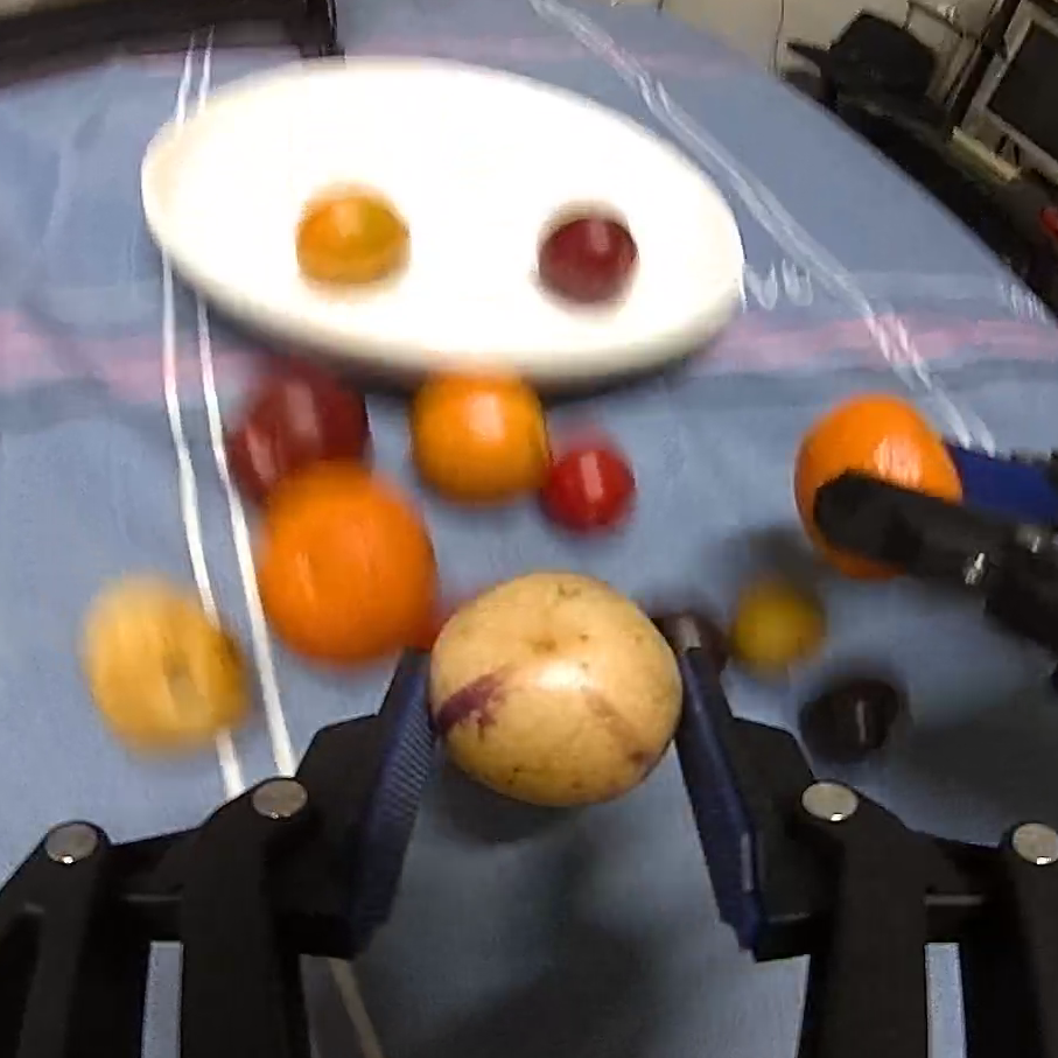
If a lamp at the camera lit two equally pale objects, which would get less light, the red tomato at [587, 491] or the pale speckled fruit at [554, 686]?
The red tomato
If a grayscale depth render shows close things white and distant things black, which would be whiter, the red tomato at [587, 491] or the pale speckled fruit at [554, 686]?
The pale speckled fruit
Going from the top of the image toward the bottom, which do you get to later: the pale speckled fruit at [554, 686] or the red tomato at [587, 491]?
The pale speckled fruit
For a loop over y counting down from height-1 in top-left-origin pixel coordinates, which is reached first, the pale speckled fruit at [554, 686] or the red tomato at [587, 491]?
The pale speckled fruit
